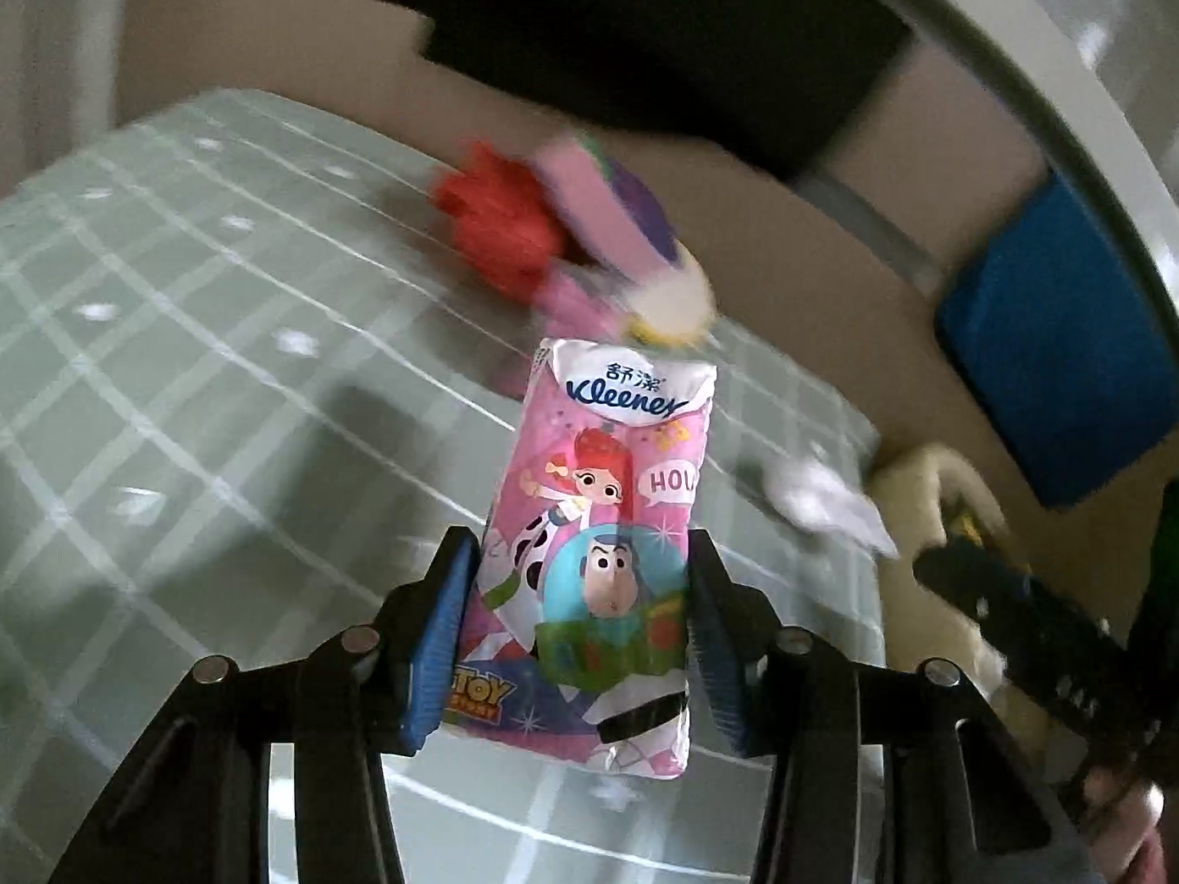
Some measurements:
### How broad is the pink Kleenex tissue pack?
~44 mm

### How far into the scene is the pink Kleenex tissue pack, counting from the camera?
~93 mm

